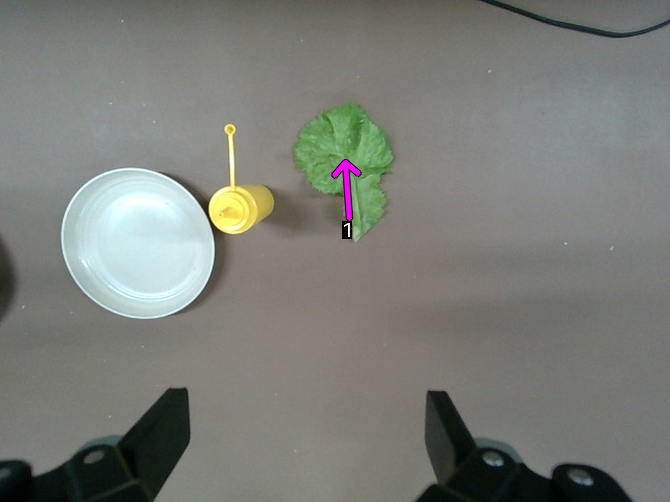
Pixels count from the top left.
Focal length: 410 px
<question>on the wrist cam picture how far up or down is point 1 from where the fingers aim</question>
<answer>13.2 centimeters up</answer>
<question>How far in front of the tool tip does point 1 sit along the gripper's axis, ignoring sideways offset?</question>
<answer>36.6 centimeters</answer>
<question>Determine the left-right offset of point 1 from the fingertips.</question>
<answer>2.5 centimeters right</answer>
